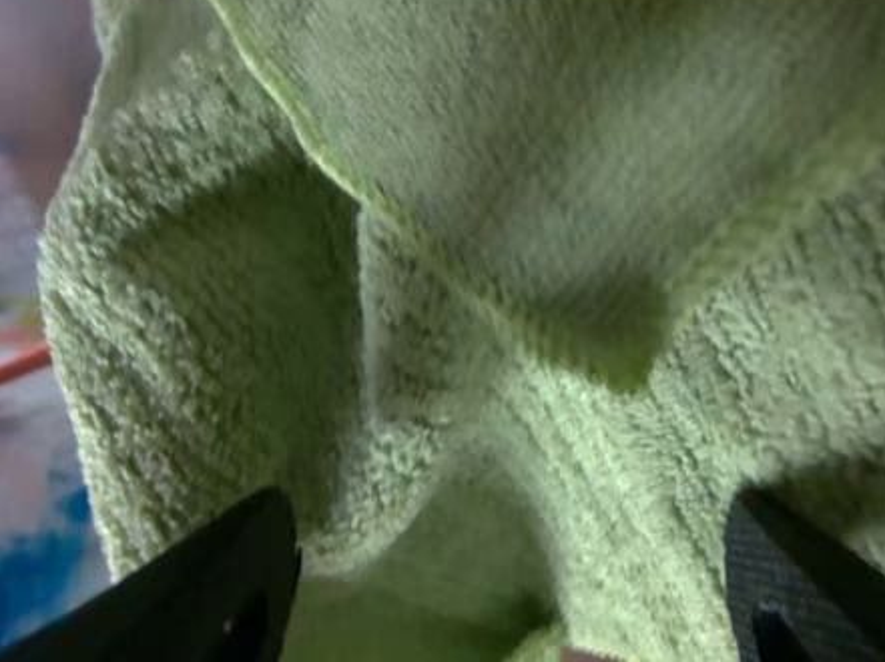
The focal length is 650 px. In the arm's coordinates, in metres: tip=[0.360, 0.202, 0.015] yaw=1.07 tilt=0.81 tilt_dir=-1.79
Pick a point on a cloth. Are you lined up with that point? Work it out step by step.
Cloth: at (566, 233)
Where the gripper would land if lowered vertically: (606, 449)
Gap right in the picture: about -0.010 m
Gap up in the picture: about 0.038 m
Picture right, in the arm's axes = (cos(yaw), sin(yaw)) = (cos(1.07), sin(1.07)) = (0.480, 0.877)
Picture up, in the arm's axes = (-sin(yaw), cos(yaw)) = (-0.877, 0.480)
Move = gap right * picture right + gap up * picture up = -0.010 * (0.480, 0.877) + 0.038 * (-0.877, 0.480) = (-0.038, 0.009) m
Goal = tip + move = (0.360, 0.202) + (-0.038, 0.009) = (0.322, 0.211) m
Distance to move = sqrt((-0.038)^2 + 0.009^2) = 0.039 m
Lined up (within 0.02 m)? 0.039 >= 0.02, so no
